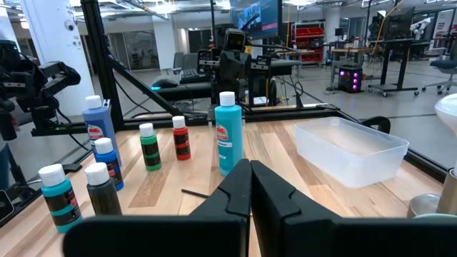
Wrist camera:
With respect to the gripper tips, the lateral displacement of the white cap seen at 51,172 is 0.253 metres left.
From the wrist cam's viewpoint, getting the tool on the white cap seen at 51,172 means going down.
To be in line with the cyan bottle seen at 229,125, the fingertips should slide 0.009 metres left.
Along the tool axis, the cyan bottle seen at 229,125 sits beyond the tool tip by 0.288 metres.
Projected onto the approach axis, the distance from the fingertips to the white cap seen at 51,172 comes to 0.176 metres.
